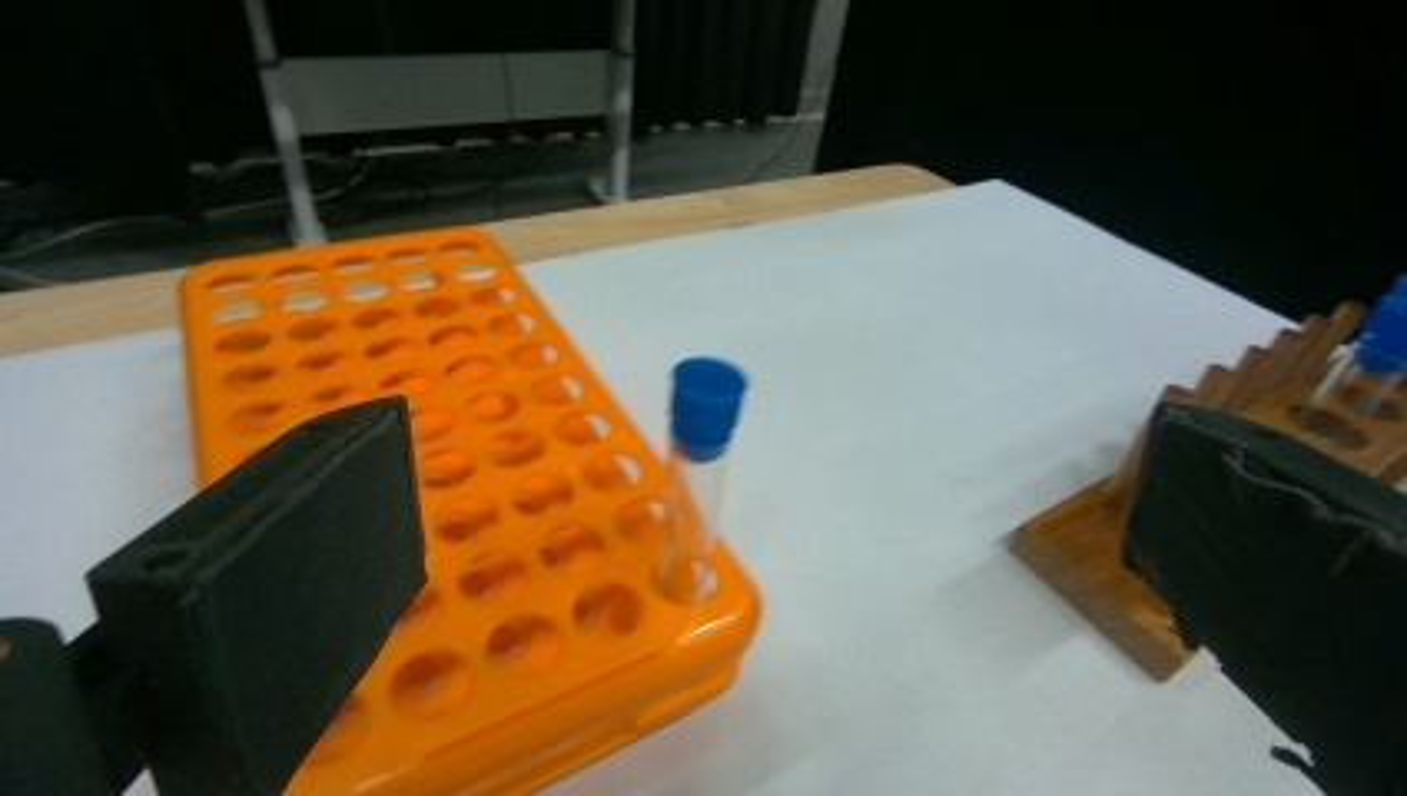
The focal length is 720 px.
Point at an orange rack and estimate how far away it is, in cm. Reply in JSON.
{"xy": [545, 661], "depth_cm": 17.4}
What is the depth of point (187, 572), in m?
0.054
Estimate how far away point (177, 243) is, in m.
1.570
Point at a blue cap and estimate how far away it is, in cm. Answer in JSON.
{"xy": [711, 383], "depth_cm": 15.4}
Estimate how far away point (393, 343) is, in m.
0.266
